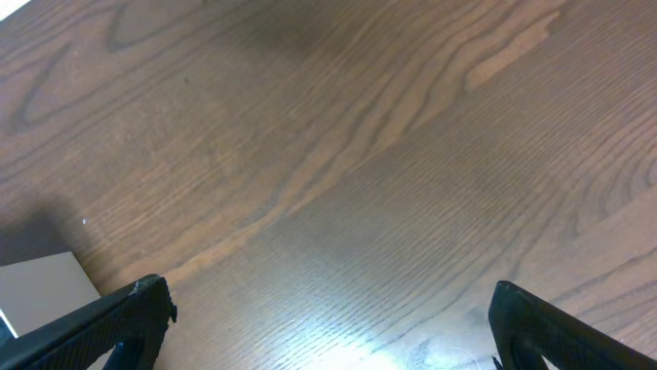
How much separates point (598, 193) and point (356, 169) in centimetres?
24.4

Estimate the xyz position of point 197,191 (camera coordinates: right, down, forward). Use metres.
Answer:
(-0.133, 0.008, 0.346)

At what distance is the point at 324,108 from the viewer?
1.122 feet

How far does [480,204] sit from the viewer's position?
33.4 cm

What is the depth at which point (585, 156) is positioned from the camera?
33.2 cm

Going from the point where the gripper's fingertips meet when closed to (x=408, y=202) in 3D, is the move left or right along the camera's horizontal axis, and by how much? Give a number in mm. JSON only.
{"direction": "right", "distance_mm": 84}

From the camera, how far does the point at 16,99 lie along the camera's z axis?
1.167 feet

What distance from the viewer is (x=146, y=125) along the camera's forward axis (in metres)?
0.349

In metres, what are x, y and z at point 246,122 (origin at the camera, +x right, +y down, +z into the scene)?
(-0.081, -0.063, 0.345)

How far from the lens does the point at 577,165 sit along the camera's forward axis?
0.332 metres

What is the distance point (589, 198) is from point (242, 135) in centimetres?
35.7

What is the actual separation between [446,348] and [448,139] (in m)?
0.211

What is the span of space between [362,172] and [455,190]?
0.311 feet

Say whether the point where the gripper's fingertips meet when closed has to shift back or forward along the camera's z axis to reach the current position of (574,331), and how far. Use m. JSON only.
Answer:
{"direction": "back", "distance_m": 0.031}

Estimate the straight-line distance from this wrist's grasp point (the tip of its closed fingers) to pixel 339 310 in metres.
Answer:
0.261

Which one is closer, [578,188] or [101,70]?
[578,188]

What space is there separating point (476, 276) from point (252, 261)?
0.748 feet

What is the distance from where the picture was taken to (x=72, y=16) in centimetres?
35.5

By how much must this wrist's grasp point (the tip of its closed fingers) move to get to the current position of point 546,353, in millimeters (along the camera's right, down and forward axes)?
(47, 1, -25)

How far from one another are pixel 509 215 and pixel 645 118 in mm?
166

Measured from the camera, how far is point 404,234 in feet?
1.104

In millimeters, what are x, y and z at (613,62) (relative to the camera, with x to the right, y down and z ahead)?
(290, -122, 332)

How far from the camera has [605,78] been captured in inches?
13.07
